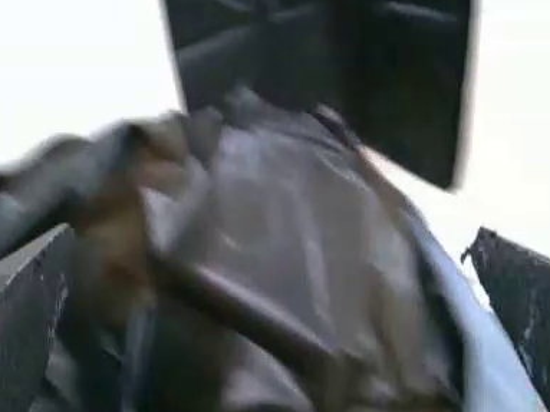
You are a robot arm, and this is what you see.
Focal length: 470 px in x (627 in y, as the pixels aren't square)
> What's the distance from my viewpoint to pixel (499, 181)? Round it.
51 centimetres
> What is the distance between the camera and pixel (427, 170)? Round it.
45 centimetres
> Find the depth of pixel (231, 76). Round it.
48 centimetres
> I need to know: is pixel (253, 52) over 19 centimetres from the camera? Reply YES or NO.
YES
